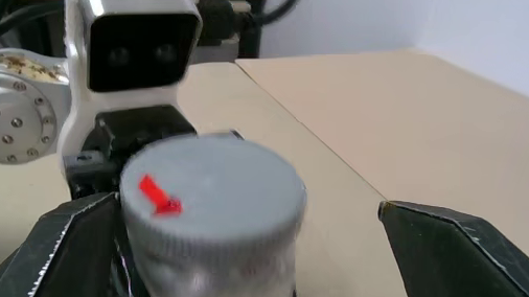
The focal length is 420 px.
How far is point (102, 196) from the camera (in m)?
0.09
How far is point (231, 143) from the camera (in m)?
0.13
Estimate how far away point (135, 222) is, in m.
0.10
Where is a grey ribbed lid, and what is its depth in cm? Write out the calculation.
Location: (242, 193)
Opposite edges: (121, 197), (305, 197)
Span in pixels = 305 − 121 = 184 px
Actual span ≈ 4.5 cm
Distance from the camera = focal length × actual span ÷ span in pixels = 420 × 4.5 ÷ 184 = 10.3 cm
